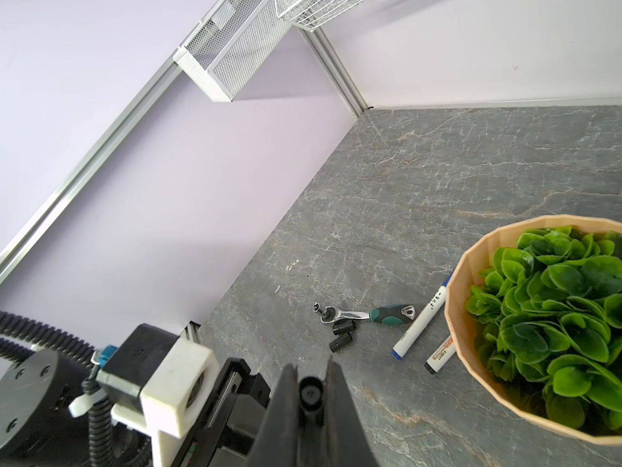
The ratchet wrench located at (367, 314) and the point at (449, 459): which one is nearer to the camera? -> The point at (449, 459) is the nearer one.
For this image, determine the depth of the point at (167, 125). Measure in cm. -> I'd say 56.9 cm.
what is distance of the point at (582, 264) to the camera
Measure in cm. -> Maybe 18.1 cm.
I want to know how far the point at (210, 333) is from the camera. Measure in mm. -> Maybe 656 mm.
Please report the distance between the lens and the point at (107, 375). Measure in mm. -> It's roughly 131 mm from the lens.
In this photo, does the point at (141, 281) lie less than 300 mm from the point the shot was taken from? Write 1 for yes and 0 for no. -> 0
